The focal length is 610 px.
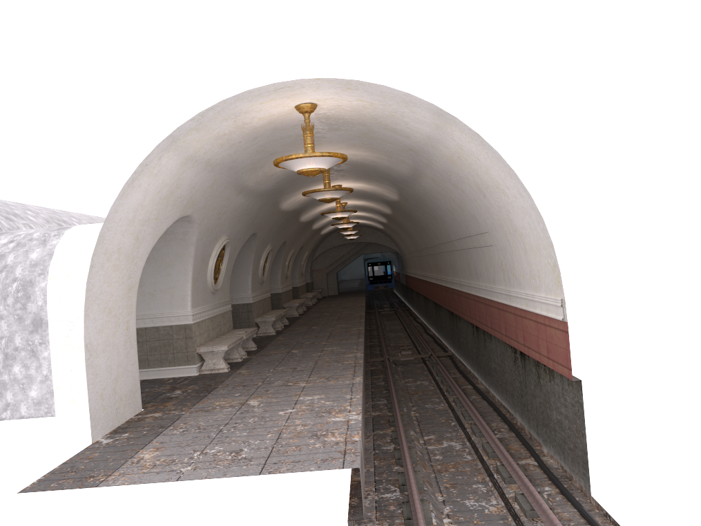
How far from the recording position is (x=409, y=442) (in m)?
9.54

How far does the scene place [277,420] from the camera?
7498 mm

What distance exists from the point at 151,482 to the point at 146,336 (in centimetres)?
627

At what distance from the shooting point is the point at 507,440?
30.4 feet

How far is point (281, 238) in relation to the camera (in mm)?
20697

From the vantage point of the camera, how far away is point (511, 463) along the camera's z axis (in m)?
7.65

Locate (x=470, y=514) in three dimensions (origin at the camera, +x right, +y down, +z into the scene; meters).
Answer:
(1.38, 2.89, 7.03)

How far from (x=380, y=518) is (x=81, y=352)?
4.90 m

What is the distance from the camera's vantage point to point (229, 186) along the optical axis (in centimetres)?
1090

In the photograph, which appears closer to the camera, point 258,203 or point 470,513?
point 470,513

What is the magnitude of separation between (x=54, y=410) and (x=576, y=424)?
23.4 feet

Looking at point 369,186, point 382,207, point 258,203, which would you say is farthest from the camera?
point 382,207

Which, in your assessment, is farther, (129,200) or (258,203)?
(258,203)

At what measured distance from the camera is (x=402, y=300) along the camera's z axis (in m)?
42.8

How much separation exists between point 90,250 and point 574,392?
277 inches

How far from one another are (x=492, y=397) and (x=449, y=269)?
502 centimetres

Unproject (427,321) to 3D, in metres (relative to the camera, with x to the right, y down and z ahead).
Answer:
(3.22, 2.44, 25.75)

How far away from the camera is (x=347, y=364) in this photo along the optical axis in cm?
1125

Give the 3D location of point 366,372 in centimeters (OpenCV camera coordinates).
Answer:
(41, 286, 1597)

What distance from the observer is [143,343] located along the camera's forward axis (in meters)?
11.5

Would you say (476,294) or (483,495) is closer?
(483,495)

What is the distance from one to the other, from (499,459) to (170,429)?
14.5ft

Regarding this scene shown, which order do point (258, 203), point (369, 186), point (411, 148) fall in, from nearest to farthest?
point (411, 148), point (258, 203), point (369, 186)
